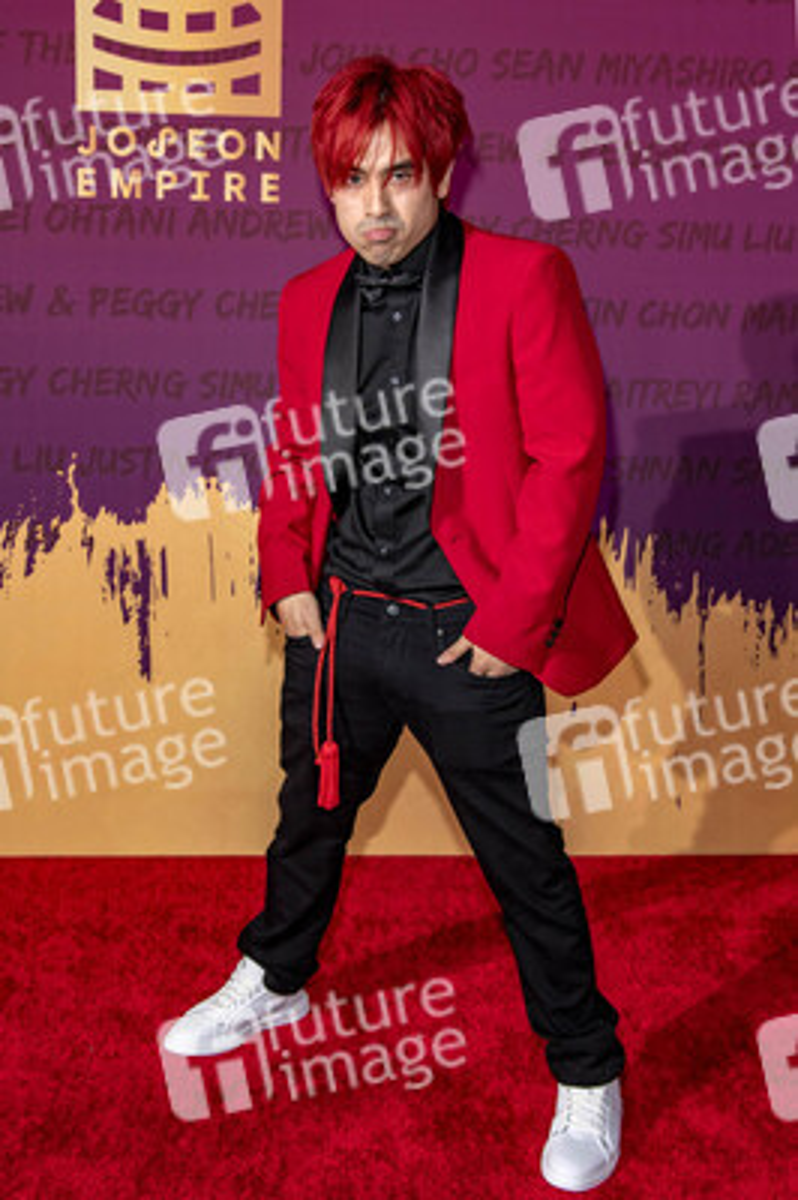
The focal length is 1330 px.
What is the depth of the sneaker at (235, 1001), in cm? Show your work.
Edges: (168, 1053), (260, 966)
Real size parallel to the image plane ≈ 22.9 cm
Size in the image = √((260 - 168)² + (1053 - 966)²) = 127 px
Distance from the camera = focal length · real size / size in the image = 1330 · 22.9 / 127 = 239.8 cm
